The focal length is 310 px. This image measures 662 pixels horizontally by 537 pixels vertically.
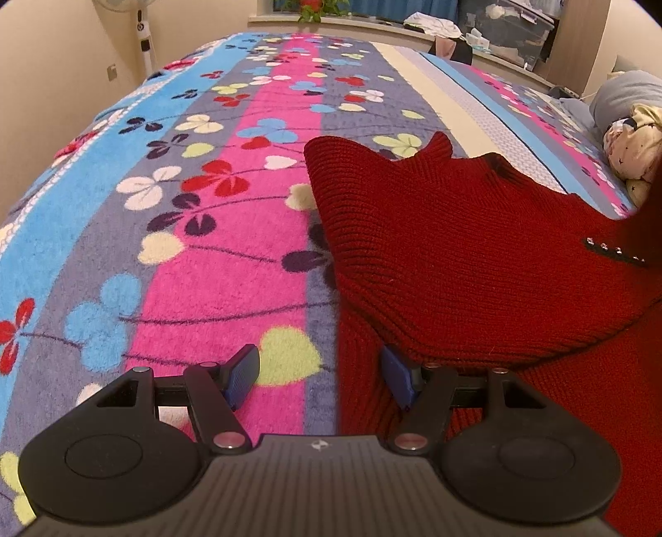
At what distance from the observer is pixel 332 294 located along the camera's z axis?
0.206 m

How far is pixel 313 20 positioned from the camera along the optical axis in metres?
1.242

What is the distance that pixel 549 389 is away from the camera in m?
0.147

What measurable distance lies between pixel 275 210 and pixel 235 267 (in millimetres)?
68

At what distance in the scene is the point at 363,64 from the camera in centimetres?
66.1

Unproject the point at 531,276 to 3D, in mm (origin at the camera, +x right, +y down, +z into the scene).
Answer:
(172, 0, 210)

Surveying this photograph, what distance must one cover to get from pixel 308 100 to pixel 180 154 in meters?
0.237

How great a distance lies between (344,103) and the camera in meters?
0.437

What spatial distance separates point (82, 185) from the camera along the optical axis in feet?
0.837

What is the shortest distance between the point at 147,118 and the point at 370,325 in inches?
17.35

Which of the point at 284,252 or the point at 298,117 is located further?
the point at 298,117

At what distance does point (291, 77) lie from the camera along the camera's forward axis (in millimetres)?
518

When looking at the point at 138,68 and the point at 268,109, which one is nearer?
the point at 268,109

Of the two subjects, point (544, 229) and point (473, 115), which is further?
point (473, 115)

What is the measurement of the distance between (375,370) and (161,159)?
1.022 ft

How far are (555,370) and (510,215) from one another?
0.552ft

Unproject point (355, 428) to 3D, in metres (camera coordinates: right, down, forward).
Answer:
(0.016, 0.073, 0.134)

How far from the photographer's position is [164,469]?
46 mm

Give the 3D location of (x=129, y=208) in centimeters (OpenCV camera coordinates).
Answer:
(-17.7, -6.2, 24.0)

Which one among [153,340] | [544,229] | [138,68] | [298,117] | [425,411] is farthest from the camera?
[138,68]

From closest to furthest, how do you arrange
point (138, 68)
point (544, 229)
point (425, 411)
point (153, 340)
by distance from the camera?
1. point (425, 411)
2. point (153, 340)
3. point (544, 229)
4. point (138, 68)

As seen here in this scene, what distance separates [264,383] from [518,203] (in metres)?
0.315

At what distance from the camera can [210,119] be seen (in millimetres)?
366
